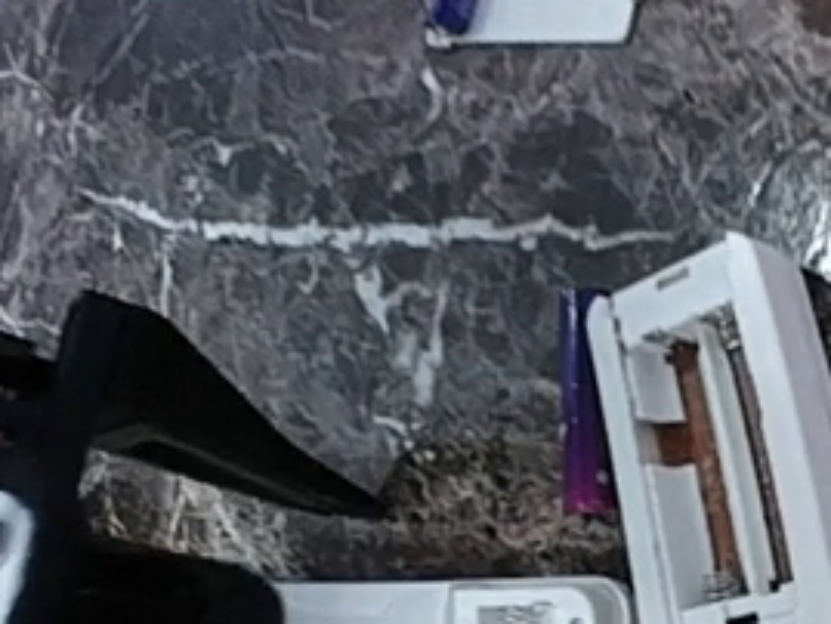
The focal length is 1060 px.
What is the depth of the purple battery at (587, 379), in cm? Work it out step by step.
Physical size ≈ 4.4 cm
Opposite edges: (586, 288), (590, 514)
Size in the image = √((590 - 586)² + (514 - 288)²) = 226 px
Distance from the camera = focal length × physical size / size in the image = 1060 × 4.4 / 226 = 20.6 cm
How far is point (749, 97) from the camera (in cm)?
18.7
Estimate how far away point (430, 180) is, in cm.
25.2
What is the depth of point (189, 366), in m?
0.199
